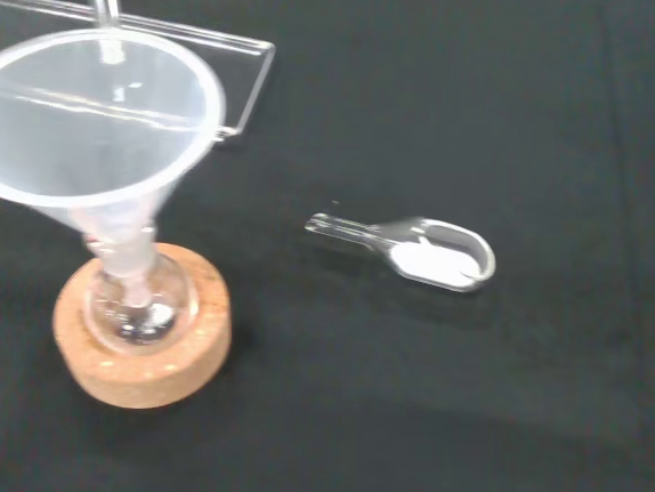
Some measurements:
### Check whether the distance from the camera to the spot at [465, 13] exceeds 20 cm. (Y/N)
Y

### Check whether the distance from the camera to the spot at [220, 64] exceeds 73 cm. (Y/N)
N

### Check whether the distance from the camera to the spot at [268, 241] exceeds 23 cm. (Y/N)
Y

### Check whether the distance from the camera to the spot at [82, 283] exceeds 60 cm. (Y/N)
N

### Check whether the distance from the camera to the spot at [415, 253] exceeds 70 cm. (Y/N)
N

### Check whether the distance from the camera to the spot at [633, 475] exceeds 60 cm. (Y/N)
N

